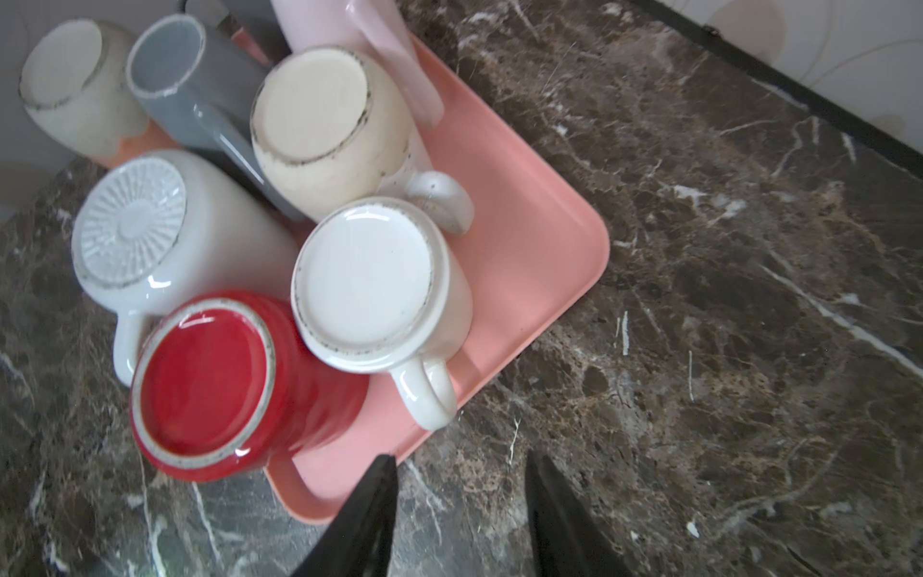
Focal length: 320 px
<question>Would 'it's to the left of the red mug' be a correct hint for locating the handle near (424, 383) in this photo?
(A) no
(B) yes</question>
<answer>(A)</answer>
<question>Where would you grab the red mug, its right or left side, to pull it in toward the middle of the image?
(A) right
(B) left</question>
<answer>(A)</answer>
